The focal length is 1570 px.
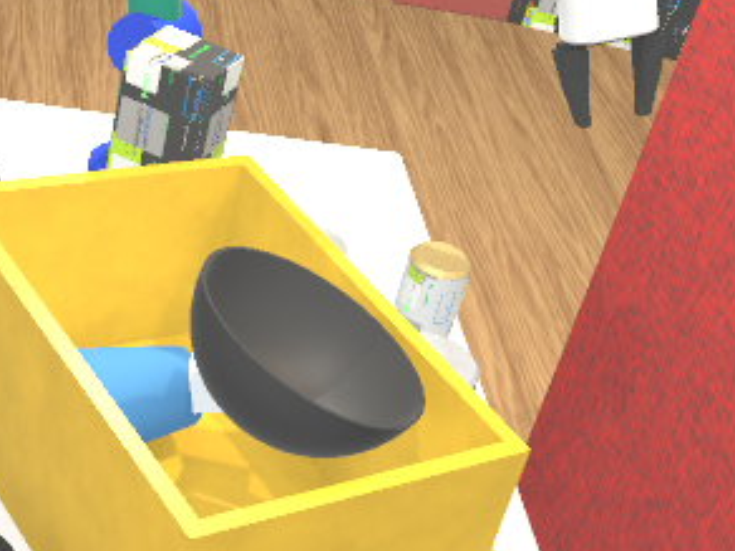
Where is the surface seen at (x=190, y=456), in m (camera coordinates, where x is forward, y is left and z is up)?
(1.208, 0.137, -0.141)

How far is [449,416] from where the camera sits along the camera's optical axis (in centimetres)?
108.6

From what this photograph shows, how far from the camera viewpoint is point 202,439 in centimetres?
122.9

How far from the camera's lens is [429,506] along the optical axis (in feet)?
3.319

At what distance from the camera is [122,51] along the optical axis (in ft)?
4.612

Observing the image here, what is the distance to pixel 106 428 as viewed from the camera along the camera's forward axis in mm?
960

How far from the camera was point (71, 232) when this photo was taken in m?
1.204

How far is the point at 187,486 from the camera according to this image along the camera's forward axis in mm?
1178

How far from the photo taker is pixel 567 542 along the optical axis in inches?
72.85

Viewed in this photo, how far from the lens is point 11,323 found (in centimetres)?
105.9
